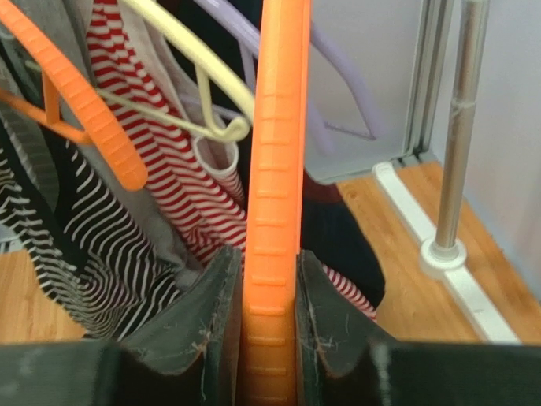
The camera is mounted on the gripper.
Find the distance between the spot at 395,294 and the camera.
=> 25.2 inches
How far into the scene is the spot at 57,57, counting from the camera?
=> 9.8 inches
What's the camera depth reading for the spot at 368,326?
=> 3.5 inches
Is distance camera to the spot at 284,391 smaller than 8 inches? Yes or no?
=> Yes
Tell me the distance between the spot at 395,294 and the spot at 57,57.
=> 20.0 inches
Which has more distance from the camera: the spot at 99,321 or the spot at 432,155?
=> The spot at 432,155
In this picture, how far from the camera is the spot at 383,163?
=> 31.3 inches
